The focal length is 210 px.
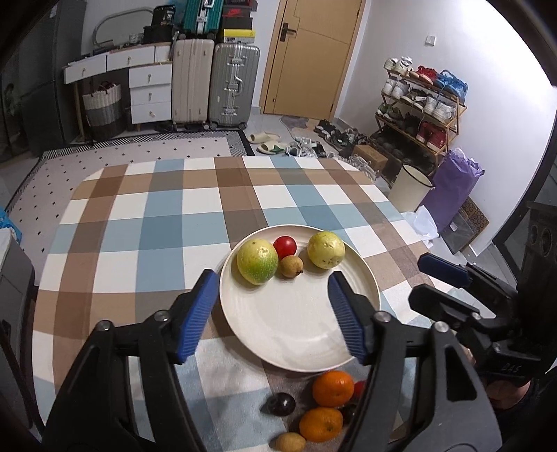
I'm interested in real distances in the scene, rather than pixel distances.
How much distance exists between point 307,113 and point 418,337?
2575 mm

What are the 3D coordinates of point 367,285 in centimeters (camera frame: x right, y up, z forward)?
(12.8, -9.2, 25.8)

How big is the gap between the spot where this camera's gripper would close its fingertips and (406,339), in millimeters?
88

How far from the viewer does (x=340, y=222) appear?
37.1cm

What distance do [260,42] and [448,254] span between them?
2.36 meters

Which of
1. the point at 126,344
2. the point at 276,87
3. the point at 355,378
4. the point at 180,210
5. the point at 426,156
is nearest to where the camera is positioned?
the point at 126,344

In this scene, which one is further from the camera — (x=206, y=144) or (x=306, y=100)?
(x=306, y=100)

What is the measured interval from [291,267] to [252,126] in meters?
1.77

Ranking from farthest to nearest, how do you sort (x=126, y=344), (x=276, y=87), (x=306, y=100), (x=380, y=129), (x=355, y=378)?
1. (x=306, y=100)
2. (x=276, y=87)
3. (x=380, y=129)
4. (x=355, y=378)
5. (x=126, y=344)

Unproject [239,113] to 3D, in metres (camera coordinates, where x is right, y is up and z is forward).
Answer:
(-0.265, 0.840, 1.571)

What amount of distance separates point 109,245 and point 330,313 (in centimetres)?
31.3

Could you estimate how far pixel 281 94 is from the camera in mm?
2021

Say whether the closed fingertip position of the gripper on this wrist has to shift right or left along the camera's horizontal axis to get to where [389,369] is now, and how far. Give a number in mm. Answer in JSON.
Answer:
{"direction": "right", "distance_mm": 37}

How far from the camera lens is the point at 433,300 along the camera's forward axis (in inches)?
3.93

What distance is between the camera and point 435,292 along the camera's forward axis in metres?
0.10

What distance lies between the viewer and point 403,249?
34.8 cm

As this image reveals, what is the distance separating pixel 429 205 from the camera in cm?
113.4

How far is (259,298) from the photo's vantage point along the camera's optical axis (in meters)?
0.24

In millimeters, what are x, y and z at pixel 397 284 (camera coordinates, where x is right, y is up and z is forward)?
(197, -106, 286)

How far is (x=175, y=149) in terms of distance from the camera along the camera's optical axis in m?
1.29

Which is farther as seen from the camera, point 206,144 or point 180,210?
point 206,144

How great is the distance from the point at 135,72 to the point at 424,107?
2.04m

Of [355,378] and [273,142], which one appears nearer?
[355,378]

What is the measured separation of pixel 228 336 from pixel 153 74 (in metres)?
1.71

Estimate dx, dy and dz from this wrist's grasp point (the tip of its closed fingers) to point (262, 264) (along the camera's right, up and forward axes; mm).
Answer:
(-10, -16, 95)

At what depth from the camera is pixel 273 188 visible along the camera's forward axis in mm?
405

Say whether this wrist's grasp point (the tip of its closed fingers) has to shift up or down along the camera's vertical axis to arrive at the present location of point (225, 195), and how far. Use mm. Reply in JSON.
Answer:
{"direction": "up", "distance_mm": 73}
